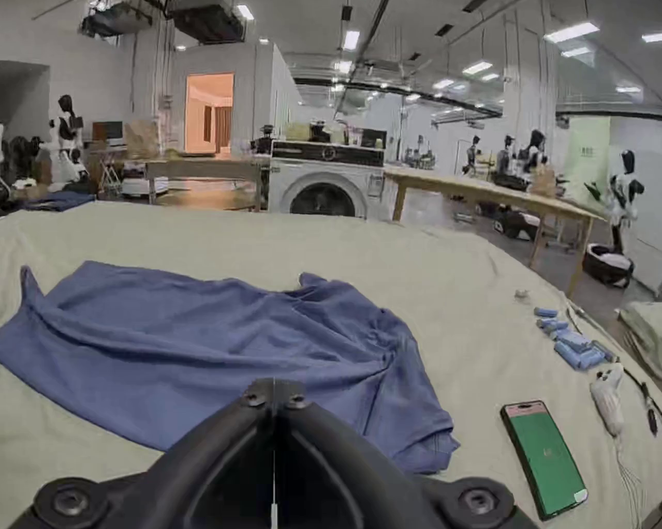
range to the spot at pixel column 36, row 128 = 2.7 m
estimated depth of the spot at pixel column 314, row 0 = 5.8 m
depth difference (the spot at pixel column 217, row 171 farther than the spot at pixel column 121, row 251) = 0.9 m
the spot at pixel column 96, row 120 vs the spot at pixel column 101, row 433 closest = the spot at pixel column 101, row 433
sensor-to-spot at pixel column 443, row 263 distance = 0.8 m
